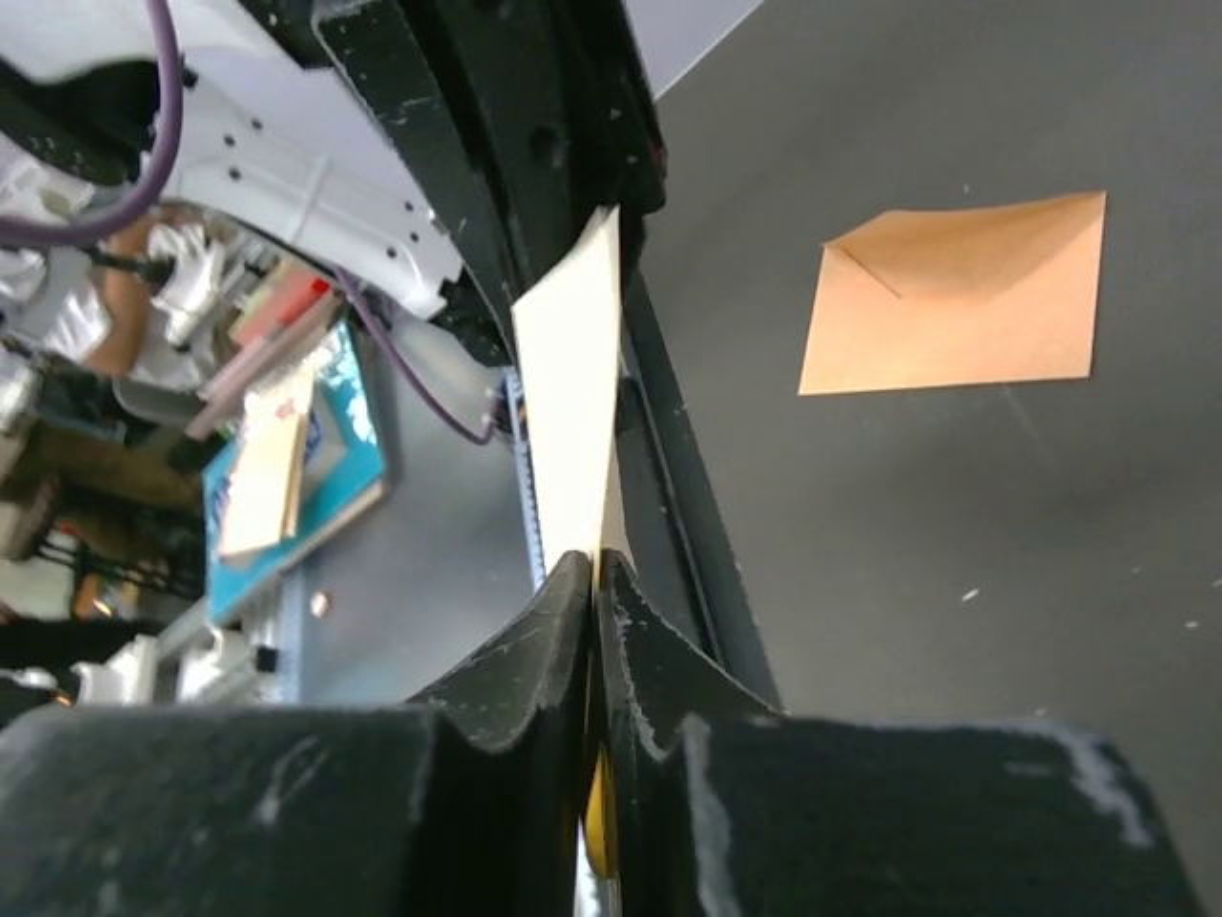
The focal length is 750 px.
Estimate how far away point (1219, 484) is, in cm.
32.4
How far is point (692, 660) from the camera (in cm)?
9.1
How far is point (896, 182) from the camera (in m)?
0.490
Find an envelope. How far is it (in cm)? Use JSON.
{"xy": [930, 297], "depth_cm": 44.6}
